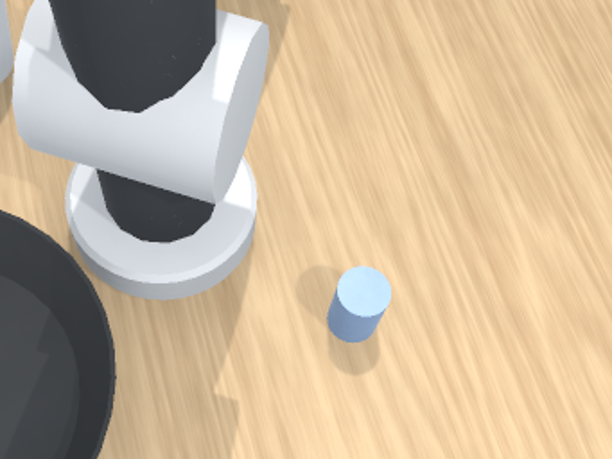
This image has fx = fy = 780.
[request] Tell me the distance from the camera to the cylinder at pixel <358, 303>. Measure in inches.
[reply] The depth is 18.5 inches.
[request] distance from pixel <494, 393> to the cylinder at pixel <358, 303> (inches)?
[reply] Looks like 4.5 inches.
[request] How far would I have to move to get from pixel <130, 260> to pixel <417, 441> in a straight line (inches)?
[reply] Somewhere around 8.3 inches.
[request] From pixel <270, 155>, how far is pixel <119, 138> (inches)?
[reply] About 8.0 inches apart.
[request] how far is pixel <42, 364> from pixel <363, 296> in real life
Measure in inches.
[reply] Around 8.0 inches, point to point.
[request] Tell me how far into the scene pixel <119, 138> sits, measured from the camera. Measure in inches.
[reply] Around 14.7 inches.
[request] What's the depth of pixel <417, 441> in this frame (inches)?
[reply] Roughly 19.0 inches.
